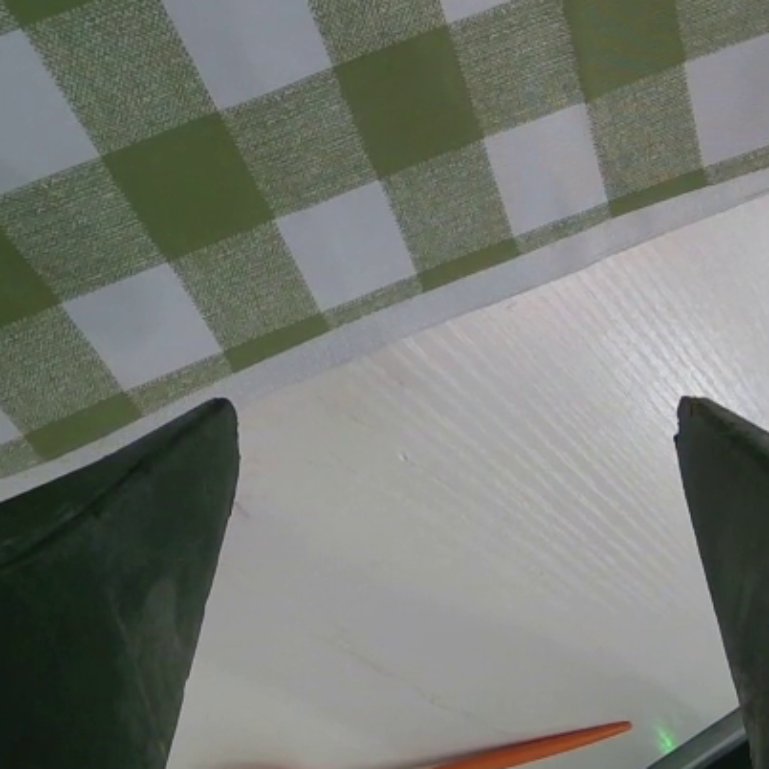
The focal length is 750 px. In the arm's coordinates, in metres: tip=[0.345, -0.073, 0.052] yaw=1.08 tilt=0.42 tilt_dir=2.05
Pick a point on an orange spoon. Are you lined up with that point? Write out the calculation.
Orange spoon: pixel (540, 748)
Going straight down, the gripper lands at: (418, 321)
Error right in the picture ~ 0.041 m
Error up in the picture ~ -0.210 m
Picture right, in the arm's axes = (cos(yaw), sin(yaw)) = (cos(1.08), sin(1.08)) = (0.471, 0.882)
Picture up, in the arm's axes = (-sin(yaw), cos(yaw)) = (-0.882, 0.471)
Move = error right * picture right + error up * picture up = 0.041 * (0.471, 0.882) + (-0.210) * (-0.882, 0.471) = (0.205, -0.063) m
Target = tip + move = (0.345, -0.073) + (0.205, -0.063) = (0.550, -0.136) m
Length of the move = sqrt(0.205**2 + (-0.063)**2) = 0.214 m
Lined up (within 0.02 m)? 0.214 >= 0.02, so no
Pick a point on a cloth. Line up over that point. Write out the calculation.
Cloth: pixel (186, 117)
Going straight down, the gripper lands at: (418, 321)
Error right in the picture ~ -0.044 m
Error up in the picture ~ 0.055 m
Picture right, in the arm's axes = (cos(yaw), sin(yaw)) = (cos(1.08), sin(1.08)) = (0.471, 0.882)
Picture up, in the arm's axes = (-sin(yaw), cos(yaw)) = (-0.882, 0.471)
Move = error right * picture right + error up * picture up = -0.044 * (0.471, 0.882) + 0.055 * (-0.882, 0.471) = (-0.069, -0.013) m
Target = tip + move = (0.345, -0.073) + (-0.069, -0.013) = (0.276, -0.086) m
Length of the move = sqrt((-0.069)**2 + (-0.013)**2) = 0.070 m
Lined up already (within 0.02 m)? 0.070 >= 0.02, so no
